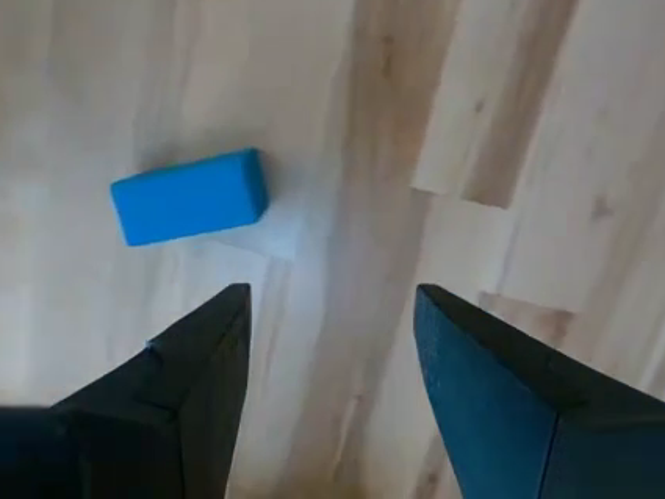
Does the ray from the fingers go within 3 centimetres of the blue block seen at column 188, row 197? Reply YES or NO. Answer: NO
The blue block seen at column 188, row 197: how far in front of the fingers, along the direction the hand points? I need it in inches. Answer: Still 4.0 inches.
